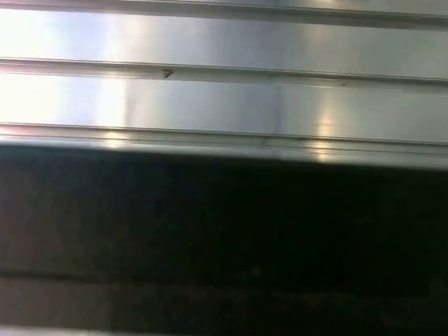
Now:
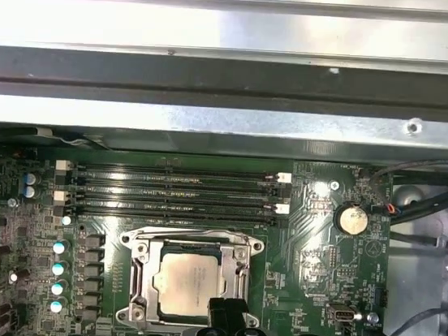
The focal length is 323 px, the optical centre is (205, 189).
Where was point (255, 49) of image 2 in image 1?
[275, 68]
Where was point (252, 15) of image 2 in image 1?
[272, 26]
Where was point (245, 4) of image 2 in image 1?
[262, 12]
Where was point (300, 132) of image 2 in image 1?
out of view
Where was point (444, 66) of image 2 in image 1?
out of view
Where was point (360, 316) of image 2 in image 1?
out of view
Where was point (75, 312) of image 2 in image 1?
out of view
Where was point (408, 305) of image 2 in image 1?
out of view
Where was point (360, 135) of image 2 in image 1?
out of view
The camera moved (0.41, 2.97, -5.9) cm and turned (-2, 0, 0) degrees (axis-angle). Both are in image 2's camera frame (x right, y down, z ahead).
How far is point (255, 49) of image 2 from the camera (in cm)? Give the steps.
Same point in image 1: (275, 68)
Lens distortion: small
Corrected for the turn = (275, 68) rotated by (2, 0, 0) degrees = (276, 55)
Shift in x = 276 − 255 = 21 px
Pixels from centre = 276 − 205 = 71 px
Depth = (focal length × move right − pixels from centre × move ahead) ÷ shift = (323 × 0.41 − 71 × (-5.9)) ÷ 21 = (132.43 − (-418.9)) ÷ 21 = 551.33 ÷ 21 = 26.3 cm
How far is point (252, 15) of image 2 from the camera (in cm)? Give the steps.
Same point in image 1: (272, 26)
Lens distortion: small
Corrected for the turn = (272, 26) rotated by (2, 0, 0) degrees = (273, 12)
Shift in x = 273 − 252 = 21 px
Pixels from centre = 273 − 205 = 68 px
Depth = (focal length × move right − pixels from centre × move ahead) ÷ shift = (323 × 0.41 − 68 × (-5.9)) ÷ 21 = (132.43 − (-401.2)) ÷ 21 = 533.63 ÷ 21 = 25.4 cm
